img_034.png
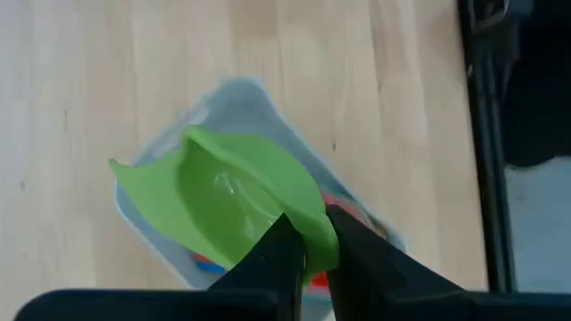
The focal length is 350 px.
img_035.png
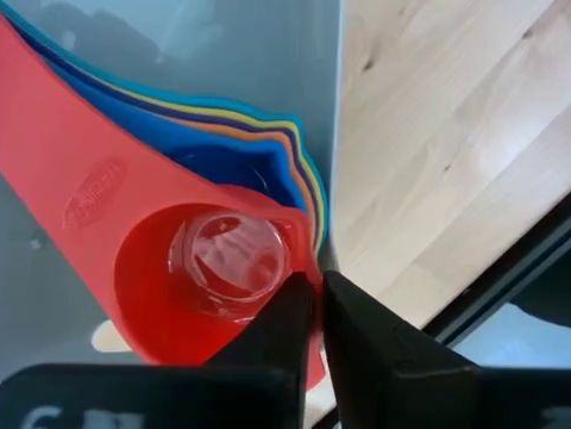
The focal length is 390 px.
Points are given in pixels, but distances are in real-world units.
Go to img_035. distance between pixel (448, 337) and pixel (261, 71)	8.2 inches.
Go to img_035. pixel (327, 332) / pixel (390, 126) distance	5.9 inches.
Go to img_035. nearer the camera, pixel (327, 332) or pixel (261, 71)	Pixel (327, 332).
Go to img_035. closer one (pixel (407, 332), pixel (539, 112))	Pixel (407, 332).
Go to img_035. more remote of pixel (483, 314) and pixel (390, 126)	Pixel (483, 314).
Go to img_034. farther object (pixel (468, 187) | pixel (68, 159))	Pixel (468, 187).
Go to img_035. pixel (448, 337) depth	10.2 inches.
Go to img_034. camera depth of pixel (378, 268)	2.6 inches.
